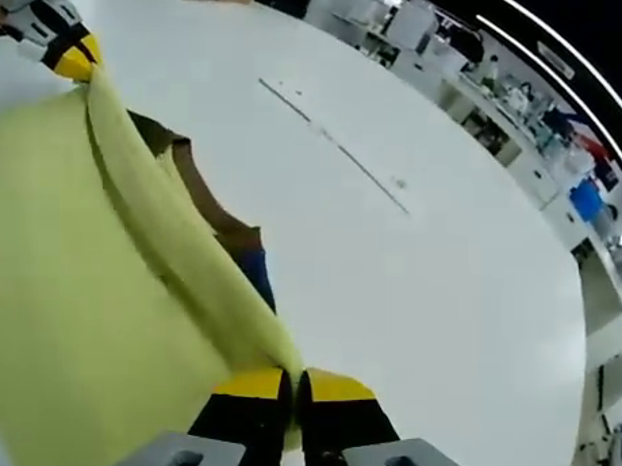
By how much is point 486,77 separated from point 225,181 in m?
5.60

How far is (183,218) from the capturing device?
0.14 metres

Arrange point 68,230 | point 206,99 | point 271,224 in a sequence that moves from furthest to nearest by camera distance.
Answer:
point 206,99, point 271,224, point 68,230

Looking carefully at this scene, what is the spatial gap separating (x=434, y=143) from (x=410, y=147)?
113mm

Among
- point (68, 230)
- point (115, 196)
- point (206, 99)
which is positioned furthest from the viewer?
point (206, 99)

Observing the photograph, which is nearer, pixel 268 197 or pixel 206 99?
pixel 268 197

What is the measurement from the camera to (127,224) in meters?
0.15

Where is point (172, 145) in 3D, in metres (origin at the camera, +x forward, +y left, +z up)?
(0.215, 0.116, 0.075)

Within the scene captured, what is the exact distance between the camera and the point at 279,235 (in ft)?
0.69

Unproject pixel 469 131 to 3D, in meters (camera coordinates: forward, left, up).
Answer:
(3.892, -2.570, 1.609)

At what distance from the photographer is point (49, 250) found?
0.379 ft

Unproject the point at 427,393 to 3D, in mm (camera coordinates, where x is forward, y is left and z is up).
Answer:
(174, -88, -117)

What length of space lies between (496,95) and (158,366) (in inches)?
230.76

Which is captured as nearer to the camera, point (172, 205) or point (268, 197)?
point (172, 205)

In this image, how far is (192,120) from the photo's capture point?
0.26m

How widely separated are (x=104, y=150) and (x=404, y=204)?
295mm

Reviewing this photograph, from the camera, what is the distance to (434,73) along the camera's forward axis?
1.75 meters

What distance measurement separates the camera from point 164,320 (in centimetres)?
12.5

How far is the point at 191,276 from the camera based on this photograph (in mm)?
135

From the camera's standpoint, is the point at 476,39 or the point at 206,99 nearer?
the point at 206,99

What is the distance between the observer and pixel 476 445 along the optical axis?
0.16 meters

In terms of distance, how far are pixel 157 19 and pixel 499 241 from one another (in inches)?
32.44

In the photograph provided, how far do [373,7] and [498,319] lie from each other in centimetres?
252.5
